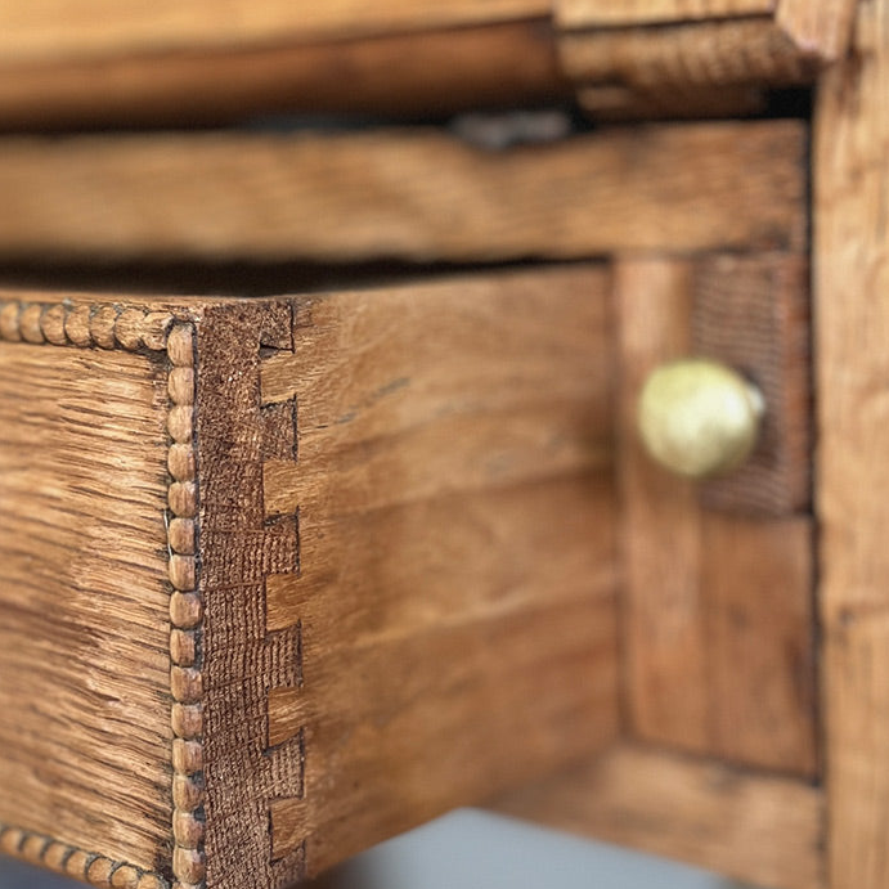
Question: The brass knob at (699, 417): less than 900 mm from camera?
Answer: Yes.

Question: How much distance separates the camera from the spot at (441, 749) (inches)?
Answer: 15.1 in.

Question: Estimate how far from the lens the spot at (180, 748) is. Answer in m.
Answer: 0.340 m.

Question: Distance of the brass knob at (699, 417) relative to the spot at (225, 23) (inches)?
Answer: 5.2 in.

